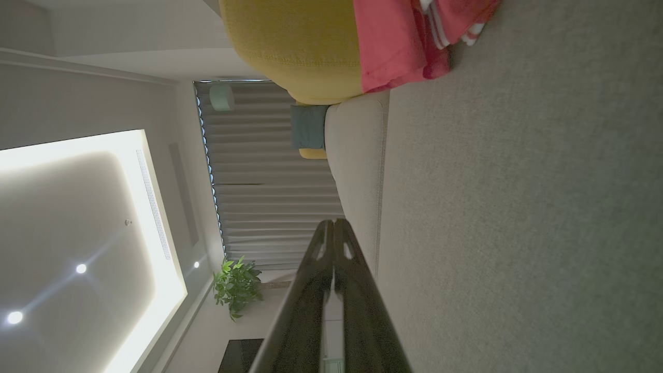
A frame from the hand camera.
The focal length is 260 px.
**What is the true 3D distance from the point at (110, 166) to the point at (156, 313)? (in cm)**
It comes to 182.1 cm.

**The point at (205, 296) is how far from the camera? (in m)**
The point at (205, 296) sits about 3.864 m away.

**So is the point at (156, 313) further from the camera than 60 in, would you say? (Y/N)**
Y

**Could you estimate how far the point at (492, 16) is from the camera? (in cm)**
The point at (492, 16) sits about 15.1 cm away.

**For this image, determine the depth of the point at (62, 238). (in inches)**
Somewhere near 76.3 in.

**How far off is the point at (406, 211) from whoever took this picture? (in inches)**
The camera is 11.7 in from the point at (406, 211).

